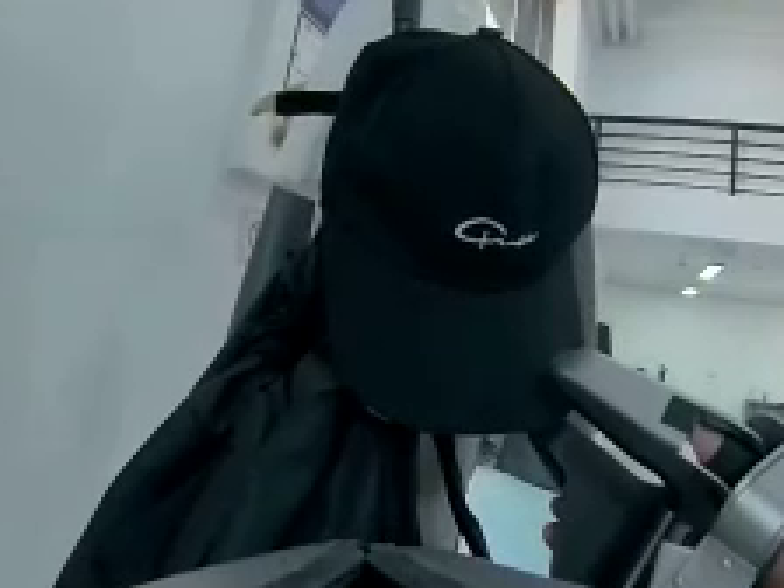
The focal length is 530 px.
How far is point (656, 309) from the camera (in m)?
7.255
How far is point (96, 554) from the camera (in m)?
0.252
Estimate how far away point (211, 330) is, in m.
1.030
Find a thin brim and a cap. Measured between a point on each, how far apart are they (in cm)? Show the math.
Thin brim: at (432, 355), depth: about 29.2 cm
Cap: at (463, 159), depth: about 28.0 cm
Offset in the image plane: about 10.9 cm
Depth offset = 29.2 - 28.0 = 1.2 cm
Total distance = sqrt(offset in the image plane^2 + depth offset^2) = sqrt(10.9^2 + 1.2^2) = 11.0 cm
